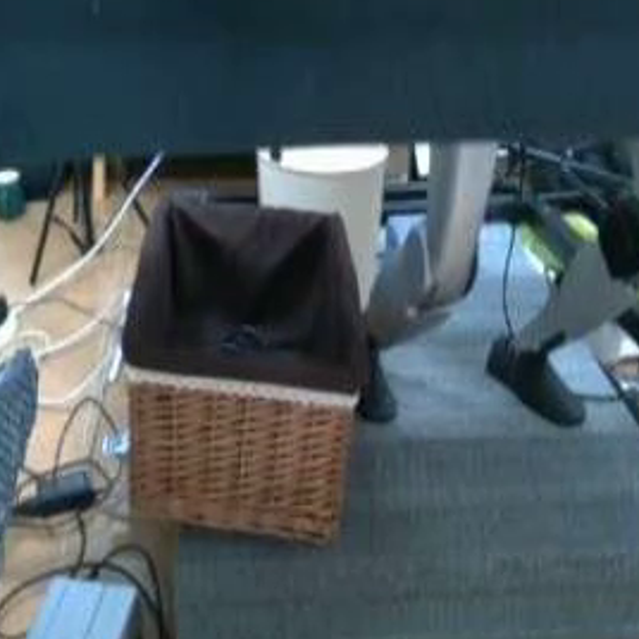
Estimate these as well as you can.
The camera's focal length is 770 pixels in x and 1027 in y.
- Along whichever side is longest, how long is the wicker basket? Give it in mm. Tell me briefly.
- close to 287 millimeters
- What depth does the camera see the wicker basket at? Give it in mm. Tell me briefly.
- 1050 millimeters or so.
